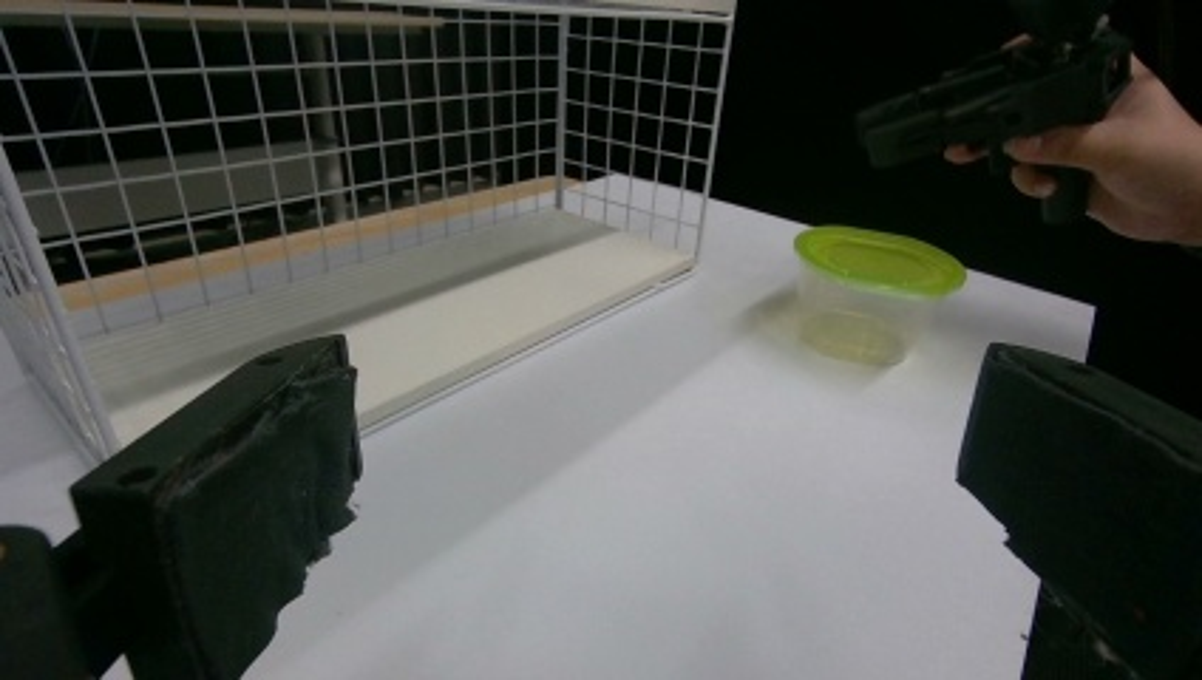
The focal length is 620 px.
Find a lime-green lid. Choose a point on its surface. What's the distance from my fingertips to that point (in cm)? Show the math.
Where the fingertips would meet: pixel (653, 381), depth: about 11.4 cm
Lime-green lid: pixel (877, 262), depth: about 39.0 cm
Forward = object depth - fingertip depth = 39.0 - 11.4 = 27.6 cm
Right of the fingertips: about 16.6 cm
Down from the fingertips: about -5.7 cm
Distance = sqrt(forward^2 + right^2 + down^2) = sqrt(27.6^2 + 16.6^2 + (-5.7)^2) = 32.7 cm
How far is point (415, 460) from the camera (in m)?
0.285
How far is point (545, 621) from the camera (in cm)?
21.7
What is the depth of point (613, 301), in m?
0.427
